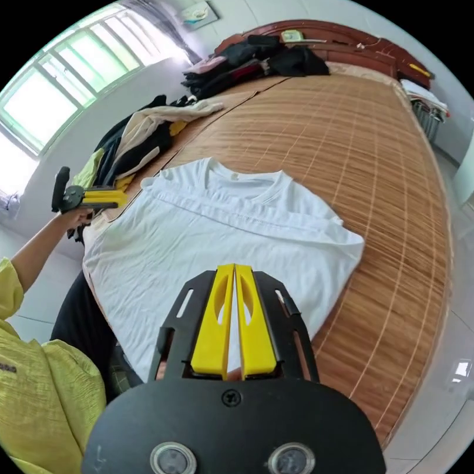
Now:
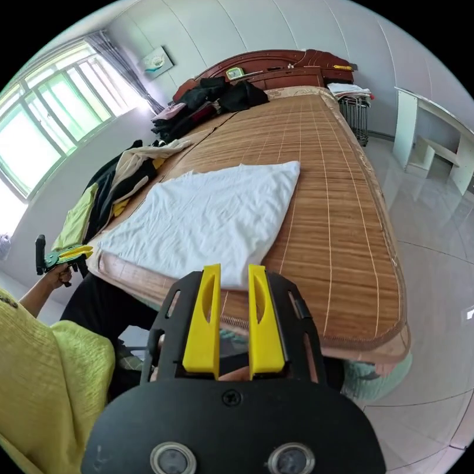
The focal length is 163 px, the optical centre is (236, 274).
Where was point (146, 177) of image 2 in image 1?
[157, 149]
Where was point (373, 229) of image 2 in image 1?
[407, 384]
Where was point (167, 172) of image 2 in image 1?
[183, 145]
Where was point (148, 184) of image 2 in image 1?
[159, 157]
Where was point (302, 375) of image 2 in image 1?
on the gripper
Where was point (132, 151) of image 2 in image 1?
[145, 113]
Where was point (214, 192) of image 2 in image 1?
[229, 218]
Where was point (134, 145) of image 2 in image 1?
[152, 103]
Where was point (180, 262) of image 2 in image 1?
hidden
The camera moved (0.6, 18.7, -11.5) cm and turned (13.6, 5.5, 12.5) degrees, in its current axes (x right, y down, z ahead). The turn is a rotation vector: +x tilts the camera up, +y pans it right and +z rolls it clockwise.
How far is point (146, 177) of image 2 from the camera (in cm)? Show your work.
In image 1: (157, 149)
Lens distortion: too large to triangulate
Depth by eye ≈ 61.9 cm
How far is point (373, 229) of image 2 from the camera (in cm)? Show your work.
In image 1: (407, 384)
Lens distortion: too large to triangulate
Depth by eye ≈ 20.9 cm
